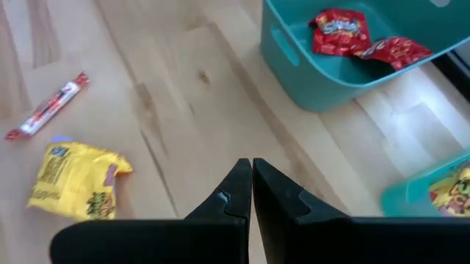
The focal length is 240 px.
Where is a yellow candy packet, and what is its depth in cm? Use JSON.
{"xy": [72, 193], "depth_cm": 19.3}
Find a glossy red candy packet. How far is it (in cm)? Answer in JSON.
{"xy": [341, 37], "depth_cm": 28.2}
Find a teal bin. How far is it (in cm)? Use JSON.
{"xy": [324, 80], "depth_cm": 19.1}
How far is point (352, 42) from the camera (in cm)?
28.5
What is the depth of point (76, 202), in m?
0.192
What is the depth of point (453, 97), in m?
0.287
